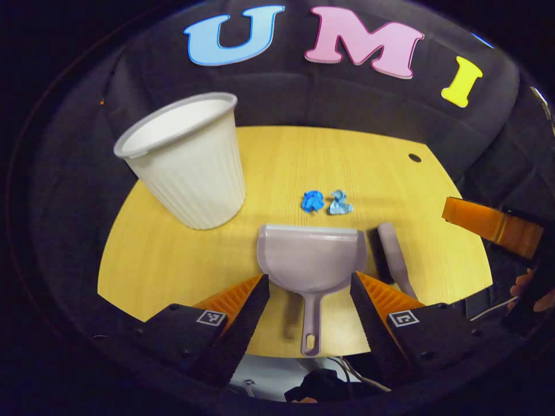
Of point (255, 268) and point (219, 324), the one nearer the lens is point (219, 324).
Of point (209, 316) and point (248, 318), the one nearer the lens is point (209, 316).
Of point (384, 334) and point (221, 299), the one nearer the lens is point (384, 334).
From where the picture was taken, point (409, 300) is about 0.075 m away.
